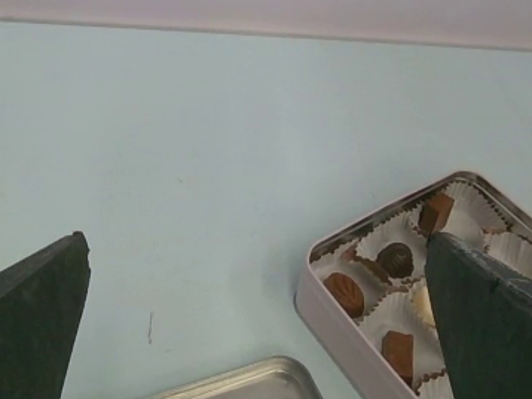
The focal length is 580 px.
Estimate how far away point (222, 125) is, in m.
0.571
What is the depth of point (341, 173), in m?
0.539
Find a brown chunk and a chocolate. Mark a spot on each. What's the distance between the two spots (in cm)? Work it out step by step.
Brown chunk: at (437, 212), depth ≈ 46.5 cm
Chocolate: at (354, 298), depth ≈ 42.5 cm
Difference in the image plane ≈ 9.5 cm
Depth difference = 46.5 - 42.5 = 4.0 cm
Straight-line distance = sqrt(difference in the image plane^2 + depth difference^2) = sqrt(9.5^2 + 4.0^2) = 10.3 cm
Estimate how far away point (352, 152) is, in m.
0.561
